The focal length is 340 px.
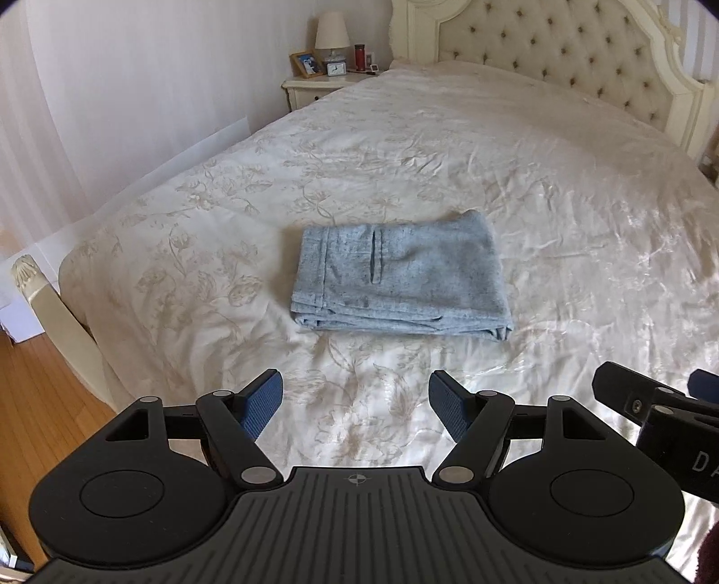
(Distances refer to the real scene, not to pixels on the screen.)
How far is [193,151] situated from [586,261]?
1561 mm

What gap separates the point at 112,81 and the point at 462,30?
1600mm

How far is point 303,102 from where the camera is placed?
63.16 inches

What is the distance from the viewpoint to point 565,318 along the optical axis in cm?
40.8

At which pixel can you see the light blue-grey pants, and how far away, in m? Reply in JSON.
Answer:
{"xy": [398, 276], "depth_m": 0.472}

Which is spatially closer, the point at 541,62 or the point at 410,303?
the point at 410,303

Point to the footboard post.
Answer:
(27, 279)

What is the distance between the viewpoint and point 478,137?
2.617 feet

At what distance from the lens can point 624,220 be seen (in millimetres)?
561

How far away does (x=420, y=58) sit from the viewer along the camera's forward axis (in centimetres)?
137.3

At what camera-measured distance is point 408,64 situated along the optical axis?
1.33m

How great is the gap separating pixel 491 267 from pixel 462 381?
20.0cm

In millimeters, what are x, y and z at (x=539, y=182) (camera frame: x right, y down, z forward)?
(411, -263, 645)

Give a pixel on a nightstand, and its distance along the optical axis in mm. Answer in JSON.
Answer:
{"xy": [315, 86], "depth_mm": 1481}

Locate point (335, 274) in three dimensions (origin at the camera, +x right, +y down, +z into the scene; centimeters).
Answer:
(-3.3, -3.4, 47.8)

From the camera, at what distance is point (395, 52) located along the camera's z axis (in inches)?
55.64

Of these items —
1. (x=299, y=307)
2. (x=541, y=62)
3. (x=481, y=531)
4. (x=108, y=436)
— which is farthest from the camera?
(x=541, y=62)

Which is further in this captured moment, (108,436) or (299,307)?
(299,307)

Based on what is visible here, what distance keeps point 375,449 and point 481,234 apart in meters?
0.38

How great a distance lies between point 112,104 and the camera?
0.88m

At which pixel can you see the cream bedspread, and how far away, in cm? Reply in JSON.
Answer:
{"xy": [517, 189], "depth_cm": 62.6}
